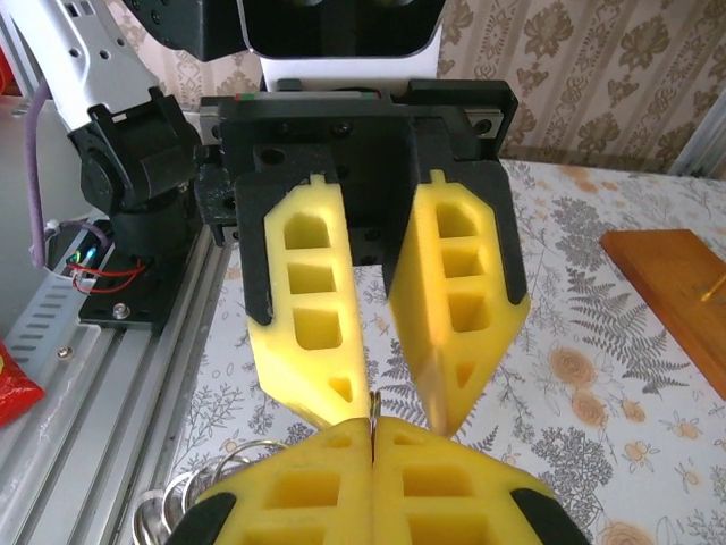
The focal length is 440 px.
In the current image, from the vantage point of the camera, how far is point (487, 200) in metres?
0.121

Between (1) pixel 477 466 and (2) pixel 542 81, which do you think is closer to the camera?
(1) pixel 477 466

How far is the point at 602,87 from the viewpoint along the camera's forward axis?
66.0 centimetres

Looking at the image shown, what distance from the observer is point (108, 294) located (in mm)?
380

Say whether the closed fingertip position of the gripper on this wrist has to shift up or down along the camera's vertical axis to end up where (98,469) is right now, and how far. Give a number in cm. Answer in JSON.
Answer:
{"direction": "down", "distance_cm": 9.6}

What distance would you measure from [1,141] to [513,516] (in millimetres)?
698

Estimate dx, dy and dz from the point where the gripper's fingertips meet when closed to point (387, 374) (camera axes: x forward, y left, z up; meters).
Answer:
(0.276, -0.016, -0.049)

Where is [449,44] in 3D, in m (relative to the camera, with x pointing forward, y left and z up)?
(0.612, -0.116, 0.316)

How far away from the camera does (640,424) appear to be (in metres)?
0.361

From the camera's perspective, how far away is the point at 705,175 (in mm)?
731

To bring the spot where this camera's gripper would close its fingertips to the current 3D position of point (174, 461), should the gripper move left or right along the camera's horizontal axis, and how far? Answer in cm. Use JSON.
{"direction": "left", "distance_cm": 13.3}

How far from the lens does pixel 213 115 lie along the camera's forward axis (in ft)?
0.405

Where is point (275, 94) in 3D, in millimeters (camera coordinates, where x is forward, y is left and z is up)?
(128, 27, 52)

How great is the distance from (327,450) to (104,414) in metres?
0.313

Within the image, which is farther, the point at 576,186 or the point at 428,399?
the point at 576,186

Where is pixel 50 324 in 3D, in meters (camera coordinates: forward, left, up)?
(0.365, 0.263, -0.043)

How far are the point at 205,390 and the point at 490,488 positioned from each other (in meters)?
0.317

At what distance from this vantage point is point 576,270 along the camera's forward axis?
48.9cm

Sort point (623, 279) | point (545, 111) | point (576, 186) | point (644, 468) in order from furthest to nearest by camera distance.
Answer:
point (545, 111) → point (576, 186) → point (623, 279) → point (644, 468)

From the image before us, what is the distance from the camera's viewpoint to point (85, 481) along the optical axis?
28.6 cm

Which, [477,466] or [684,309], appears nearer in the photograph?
[477,466]

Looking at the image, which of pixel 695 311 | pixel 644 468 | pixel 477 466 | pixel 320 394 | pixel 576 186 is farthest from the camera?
pixel 576 186

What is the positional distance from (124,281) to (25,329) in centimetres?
8.2

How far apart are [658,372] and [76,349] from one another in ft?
1.647

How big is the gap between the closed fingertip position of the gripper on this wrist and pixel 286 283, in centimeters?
4.0

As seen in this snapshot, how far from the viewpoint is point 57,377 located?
33.2 centimetres

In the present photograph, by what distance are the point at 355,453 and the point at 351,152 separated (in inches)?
3.40
